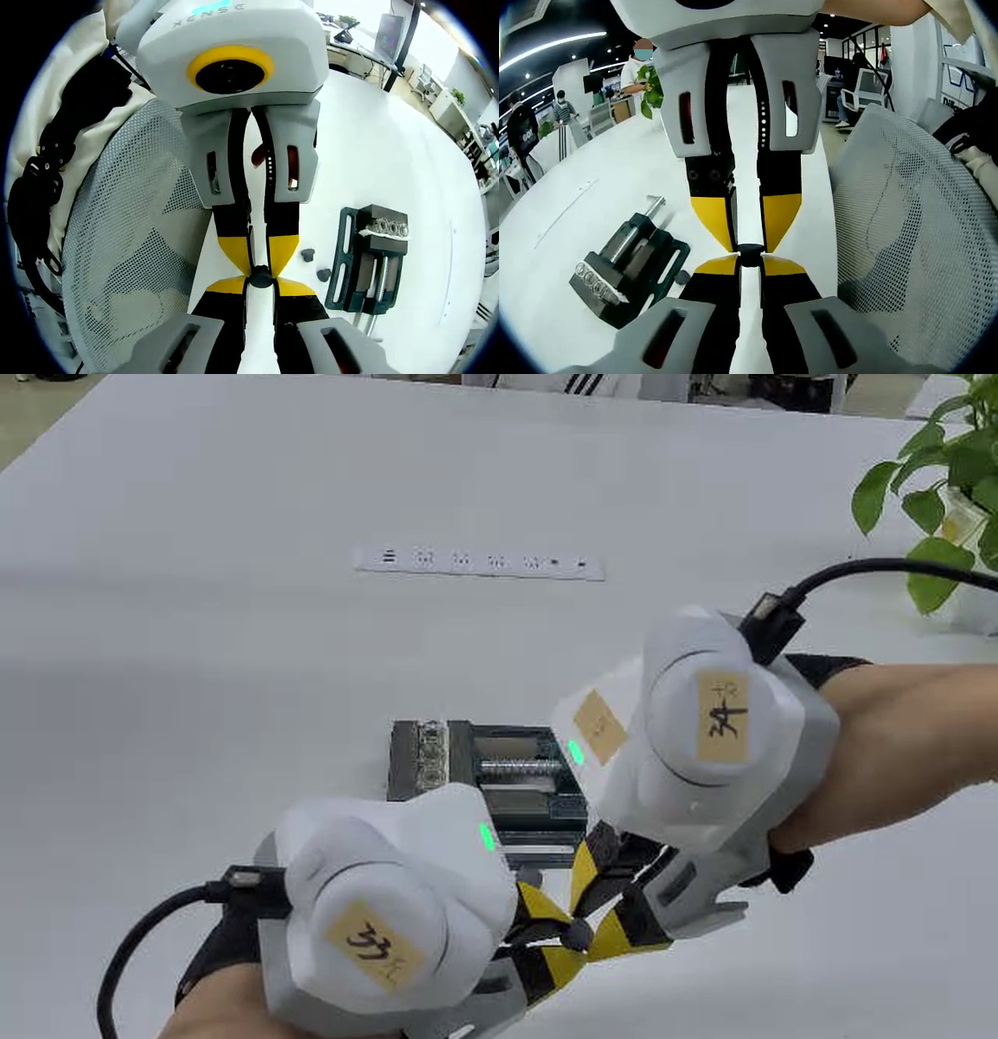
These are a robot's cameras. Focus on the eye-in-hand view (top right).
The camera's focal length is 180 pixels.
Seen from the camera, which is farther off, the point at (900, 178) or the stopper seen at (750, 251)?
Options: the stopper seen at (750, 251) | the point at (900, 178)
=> the point at (900, 178)
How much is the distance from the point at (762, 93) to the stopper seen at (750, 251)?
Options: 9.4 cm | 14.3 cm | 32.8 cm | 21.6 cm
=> 9.4 cm
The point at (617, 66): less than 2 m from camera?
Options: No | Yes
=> No
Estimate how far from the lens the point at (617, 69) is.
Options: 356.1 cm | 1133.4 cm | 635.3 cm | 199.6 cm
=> 356.1 cm
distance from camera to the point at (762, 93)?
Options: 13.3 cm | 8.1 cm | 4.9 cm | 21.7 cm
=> 8.1 cm
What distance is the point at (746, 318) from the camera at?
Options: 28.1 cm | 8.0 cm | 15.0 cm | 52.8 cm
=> 15.0 cm
